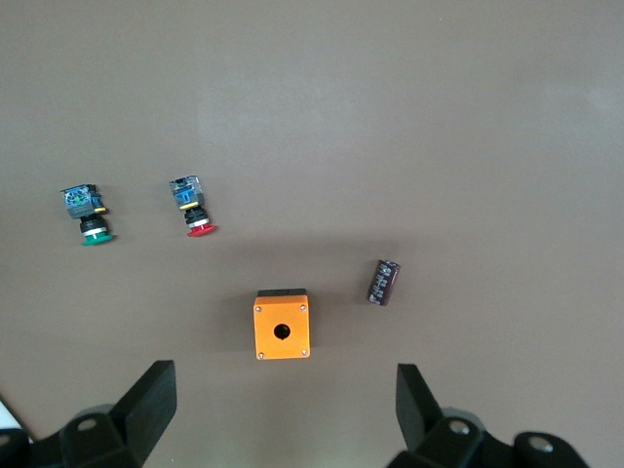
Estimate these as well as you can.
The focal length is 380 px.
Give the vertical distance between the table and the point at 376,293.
21 mm

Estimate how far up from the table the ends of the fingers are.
384 mm

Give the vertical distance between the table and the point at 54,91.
0 mm

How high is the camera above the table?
535 mm

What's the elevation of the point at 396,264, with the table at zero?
20 mm

